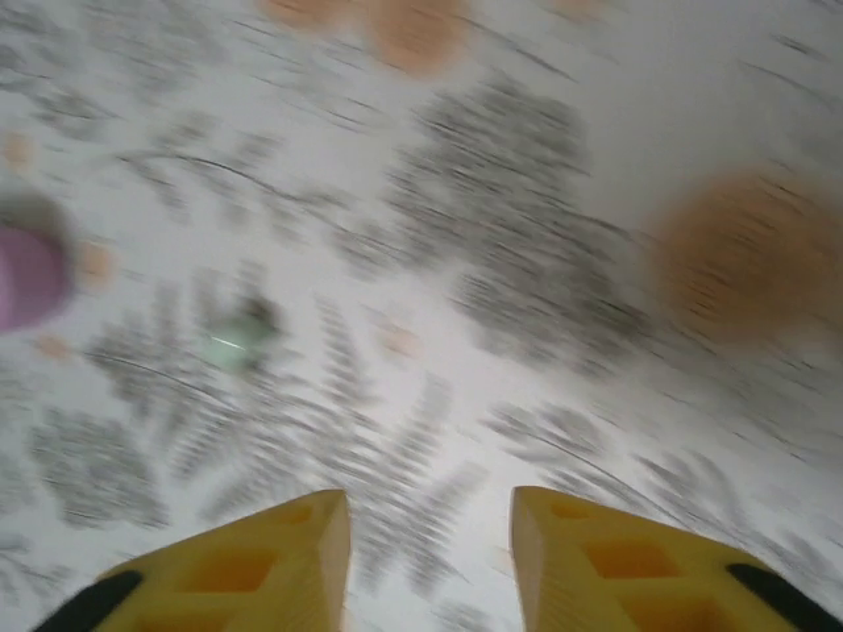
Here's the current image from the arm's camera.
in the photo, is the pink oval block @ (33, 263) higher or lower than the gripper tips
higher
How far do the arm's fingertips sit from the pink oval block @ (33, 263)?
0.178 m
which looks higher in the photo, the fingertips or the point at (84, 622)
the fingertips
